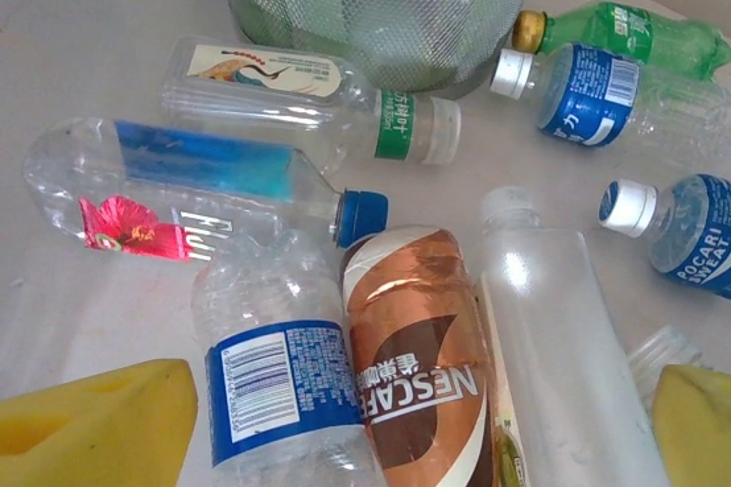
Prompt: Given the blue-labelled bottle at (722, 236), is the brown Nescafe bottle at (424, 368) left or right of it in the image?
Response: left

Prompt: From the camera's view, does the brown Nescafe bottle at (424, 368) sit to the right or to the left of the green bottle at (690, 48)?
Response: left

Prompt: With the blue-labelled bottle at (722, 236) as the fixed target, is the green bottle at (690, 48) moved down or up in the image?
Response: down

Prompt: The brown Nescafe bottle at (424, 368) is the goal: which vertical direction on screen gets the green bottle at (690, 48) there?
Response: down

